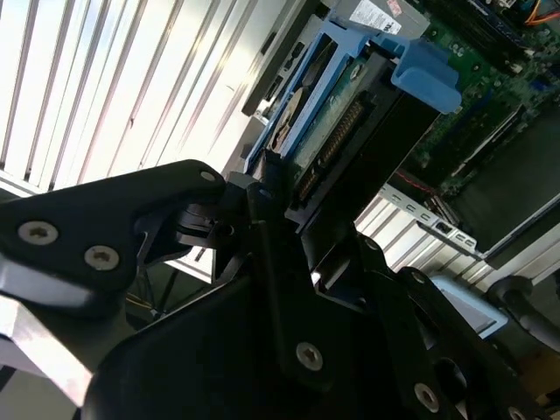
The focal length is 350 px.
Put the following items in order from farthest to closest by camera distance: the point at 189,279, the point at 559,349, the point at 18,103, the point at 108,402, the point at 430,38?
the point at 189,279, the point at 559,349, the point at 18,103, the point at 430,38, the point at 108,402

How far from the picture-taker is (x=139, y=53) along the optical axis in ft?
1.546

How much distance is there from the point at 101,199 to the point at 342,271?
0.079 metres

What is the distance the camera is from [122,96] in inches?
19.83

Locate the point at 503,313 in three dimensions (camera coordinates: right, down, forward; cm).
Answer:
(44.2, 20.7, 67.3)

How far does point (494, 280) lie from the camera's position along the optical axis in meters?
0.661

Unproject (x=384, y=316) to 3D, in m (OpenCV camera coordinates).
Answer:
(0.026, 0.027, 0.085)

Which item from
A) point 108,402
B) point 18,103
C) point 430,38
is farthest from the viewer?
point 18,103

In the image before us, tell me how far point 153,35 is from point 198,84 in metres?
0.083

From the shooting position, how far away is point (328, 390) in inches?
2.41

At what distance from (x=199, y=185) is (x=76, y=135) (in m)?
0.536

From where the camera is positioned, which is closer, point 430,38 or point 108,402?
point 108,402

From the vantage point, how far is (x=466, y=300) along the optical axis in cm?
64.4

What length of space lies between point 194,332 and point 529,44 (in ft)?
1.761

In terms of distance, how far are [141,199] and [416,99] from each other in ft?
0.277

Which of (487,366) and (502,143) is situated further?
(502,143)

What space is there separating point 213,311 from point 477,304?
2.354 feet

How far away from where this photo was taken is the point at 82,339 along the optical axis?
62mm

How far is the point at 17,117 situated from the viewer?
0.527m

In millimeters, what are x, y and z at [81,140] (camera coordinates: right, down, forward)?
(-310, -107, 543)

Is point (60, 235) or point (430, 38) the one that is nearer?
point (60, 235)

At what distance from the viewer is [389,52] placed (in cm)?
11.2

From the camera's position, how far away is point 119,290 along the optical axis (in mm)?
65
